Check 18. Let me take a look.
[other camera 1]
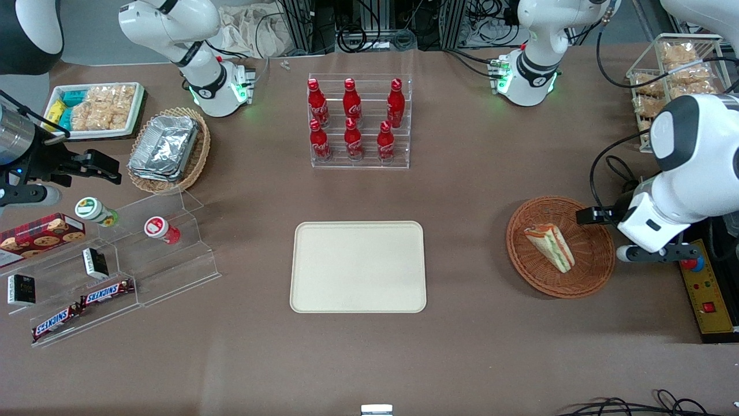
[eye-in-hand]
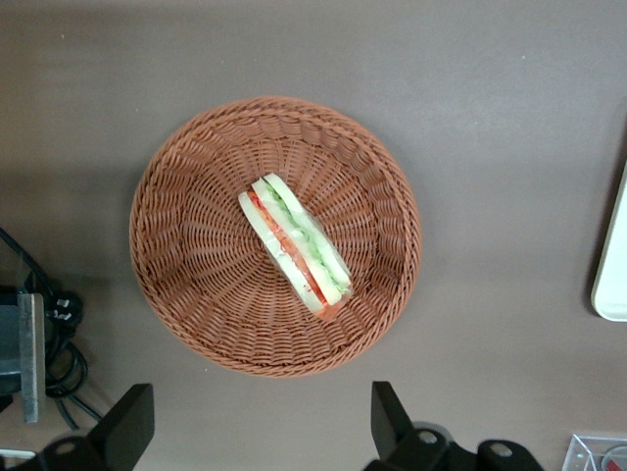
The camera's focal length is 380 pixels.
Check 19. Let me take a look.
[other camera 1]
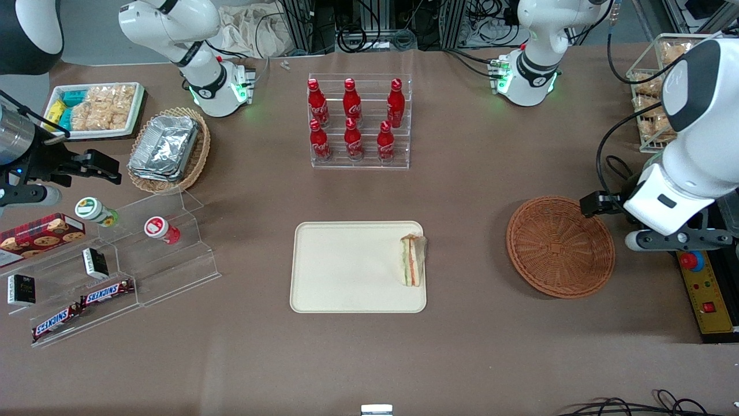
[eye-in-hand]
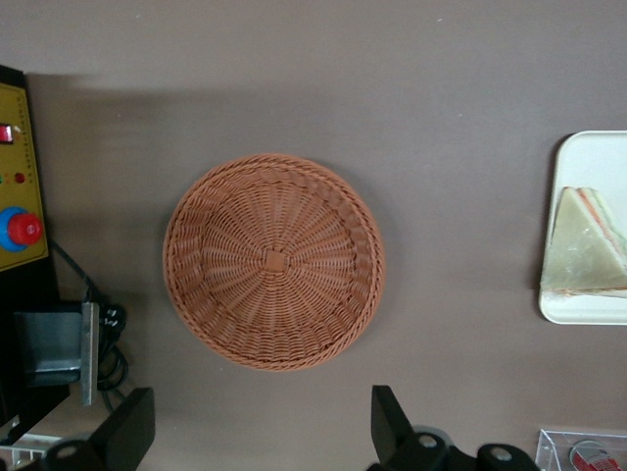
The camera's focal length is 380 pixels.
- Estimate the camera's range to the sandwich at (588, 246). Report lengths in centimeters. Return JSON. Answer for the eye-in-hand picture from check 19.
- {"answer_cm": 47.0}
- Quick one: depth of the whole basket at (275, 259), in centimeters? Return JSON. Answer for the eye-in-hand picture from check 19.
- {"answer_cm": 53.3}
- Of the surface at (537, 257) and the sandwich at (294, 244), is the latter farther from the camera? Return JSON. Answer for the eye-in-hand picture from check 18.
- {"answer": false}
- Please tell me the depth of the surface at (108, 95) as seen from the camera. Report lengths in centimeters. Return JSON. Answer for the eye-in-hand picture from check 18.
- {"answer_cm": 39.0}
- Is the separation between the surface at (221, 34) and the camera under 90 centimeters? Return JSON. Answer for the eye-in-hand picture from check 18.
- {"answer": true}
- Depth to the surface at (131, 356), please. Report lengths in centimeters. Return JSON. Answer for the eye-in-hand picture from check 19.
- {"answer_cm": 59.5}
